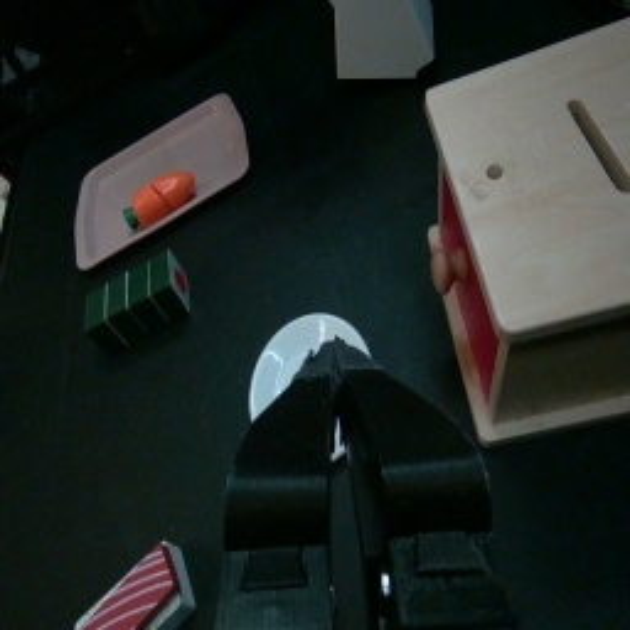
Measured from the camera, pixel (x=185, y=92) is 57.3cm away.
The estimated depth of pixel (x=18, y=126) from the camera is 65.1cm.
The estimated depth of pixel (x=237, y=139) from the camera is 46.9cm.
The estimated depth of pixel (x=65, y=518) from the camera is 31.8cm.
The photo places pixel (x=545, y=87) at a depth of 24.5cm.
Pixel (x=232, y=594) lies at roughly 6.7cm from the camera.
Pixel (x=471, y=545) sits 7.1cm from the camera.
